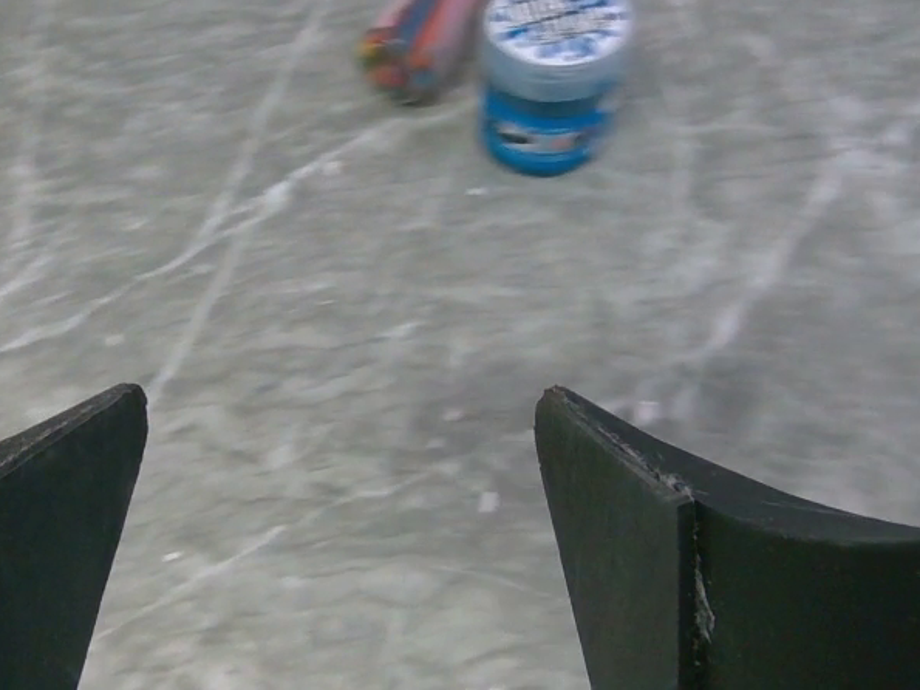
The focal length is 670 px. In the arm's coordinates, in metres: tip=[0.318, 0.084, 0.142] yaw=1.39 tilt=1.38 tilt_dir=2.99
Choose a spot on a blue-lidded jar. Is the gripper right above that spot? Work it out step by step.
Blue-lidded jar: at (557, 20)
Going straight down, the gripper lands at: (401, 525)
Error right in the image ≈ 0.080 m
Error up in the image ≈ 0.196 m
Image right, in the arm's axes = (cos(yaw), sin(yaw)) = (cos(1.39), sin(1.39)) = (0.180, 0.984)
Image up, in the arm's axes = (-sin(yaw), cos(yaw)) = (-0.984, 0.180)
Move = error right * image right + error up * image up = 0.080 * (0.180, 0.984) + 0.196 * (-0.984, 0.180) = (-0.178, 0.114) m
Target = tip + move = (0.318, 0.084) + (-0.178, 0.114) = (0.140, 0.198) m
Length of the move = sqrt((-0.178)^2 + 0.114^2) = 0.211 m
Lined up (within 0.02 m)? 0.211 >= 0.02, so no
